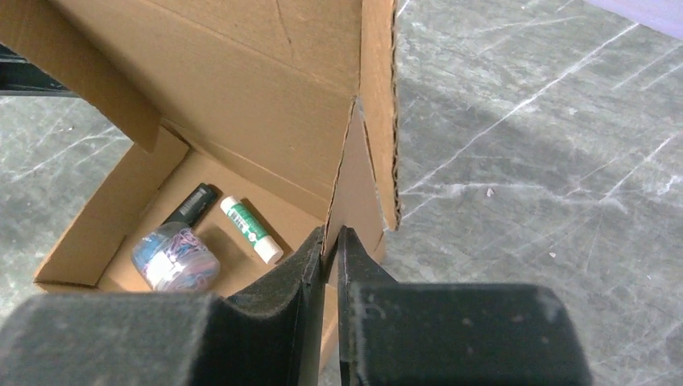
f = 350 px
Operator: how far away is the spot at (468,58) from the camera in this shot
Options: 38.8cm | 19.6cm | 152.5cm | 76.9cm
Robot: 38.8cm
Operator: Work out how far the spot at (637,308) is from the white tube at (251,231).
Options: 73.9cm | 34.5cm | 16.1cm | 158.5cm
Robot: 34.5cm
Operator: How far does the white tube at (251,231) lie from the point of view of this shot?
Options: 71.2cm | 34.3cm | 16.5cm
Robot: 34.3cm
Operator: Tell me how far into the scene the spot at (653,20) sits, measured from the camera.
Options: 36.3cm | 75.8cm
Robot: 36.3cm
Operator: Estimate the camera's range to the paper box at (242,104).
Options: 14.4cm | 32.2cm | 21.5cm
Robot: 21.5cm
